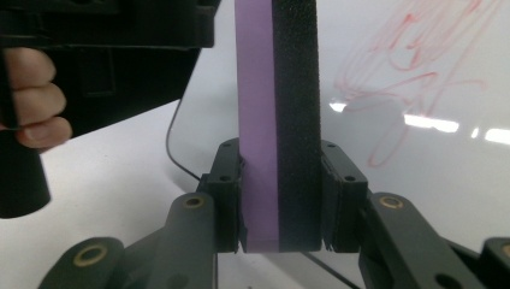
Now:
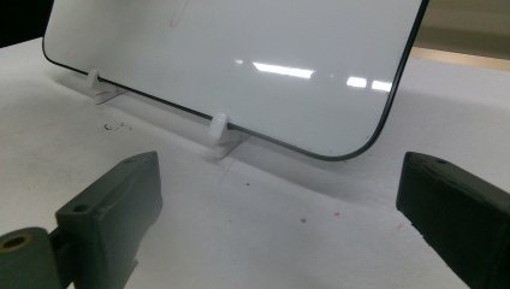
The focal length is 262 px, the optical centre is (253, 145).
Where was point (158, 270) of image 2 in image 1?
out of view
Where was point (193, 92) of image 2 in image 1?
out of view
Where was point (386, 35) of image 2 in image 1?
out of view
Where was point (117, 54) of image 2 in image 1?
hidden
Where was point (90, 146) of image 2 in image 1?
out of view
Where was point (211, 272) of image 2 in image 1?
out of view
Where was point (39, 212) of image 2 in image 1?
out of view
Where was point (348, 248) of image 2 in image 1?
out of view
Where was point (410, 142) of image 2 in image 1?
out of view
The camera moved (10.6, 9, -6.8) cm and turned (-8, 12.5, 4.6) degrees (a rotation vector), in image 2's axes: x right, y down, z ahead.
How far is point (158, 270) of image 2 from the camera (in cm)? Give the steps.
Same point in image 1: out of view, so can't triangulate
Depth by eye ≈ 14.2 cm
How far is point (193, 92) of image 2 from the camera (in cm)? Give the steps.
Same point in image 1: out of view, so can't triangulate
Depth by eye ≈ 21.0 cm
